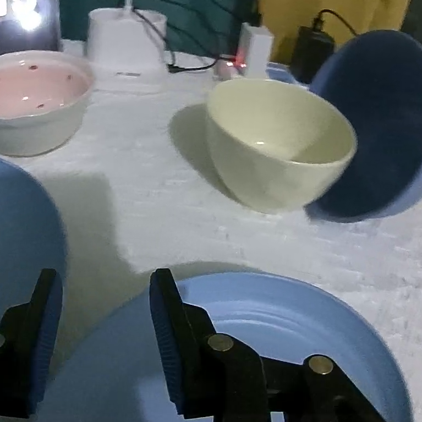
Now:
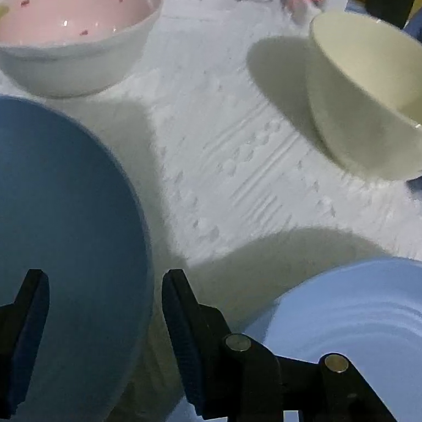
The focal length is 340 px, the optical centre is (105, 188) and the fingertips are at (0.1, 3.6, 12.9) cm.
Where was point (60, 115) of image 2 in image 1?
[16, 167]
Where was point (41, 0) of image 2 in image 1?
[8, 79]
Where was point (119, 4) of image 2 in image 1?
[67, 83]
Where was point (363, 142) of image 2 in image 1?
[247, 179]
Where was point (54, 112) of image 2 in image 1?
[12, 165]
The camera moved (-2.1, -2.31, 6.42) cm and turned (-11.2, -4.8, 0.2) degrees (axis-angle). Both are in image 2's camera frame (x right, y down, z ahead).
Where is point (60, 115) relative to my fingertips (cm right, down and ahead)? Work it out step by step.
Same point in image 1: (16, 167)
Lens distortion: too large to triangulate
Depth by eye ≈ 15.8 cm
Right of the camera = (x - centre x) · depth / focal length = (60 - 105) · 15.8 / 340 = -2.1 cm
Down from the camera = (y - centre y) · depth / focal length = (115 - 188) · 15.8 / 340 = -3.4 cm
Offset = (right, down, depth) - fingertips = (-2.1, -3.4, 15.8) - (0.1, 3.6, 12.9) = (-2.2, -7.0, 2.9) cm
Would the fingertips close on that exact spot? no
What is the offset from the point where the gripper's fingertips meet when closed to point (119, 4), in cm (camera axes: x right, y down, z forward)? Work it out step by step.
Same point in image 1: (67, 83)
Lens distortion: too large to triangulate
Depth by eye ≈ 21.7 cm
Right of the camera ≈ 1.0 cm
Down from the camera ≈ -13.1 cm
Offset = (right, down, depth) - fingertips = (1.0, -13.1, 21.7) - (0.1, 3.6, 12.9) = (0.9, -16.7, 8.8) cm
Would the fingertips close on that exact spot? no
